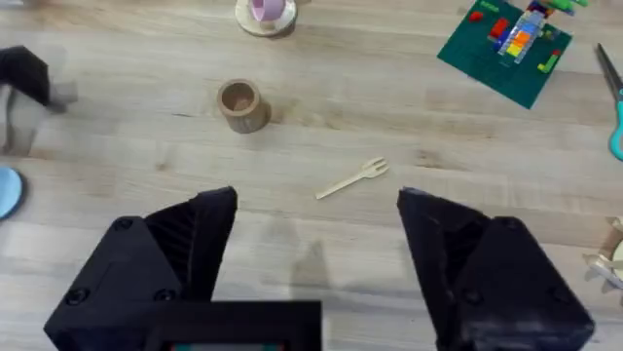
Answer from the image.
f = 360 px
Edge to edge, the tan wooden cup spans 5.6 cm.
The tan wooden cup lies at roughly 51.1 cm from the camera.
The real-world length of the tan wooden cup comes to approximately 7.9 cm.
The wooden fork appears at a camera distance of 49.5 cm.
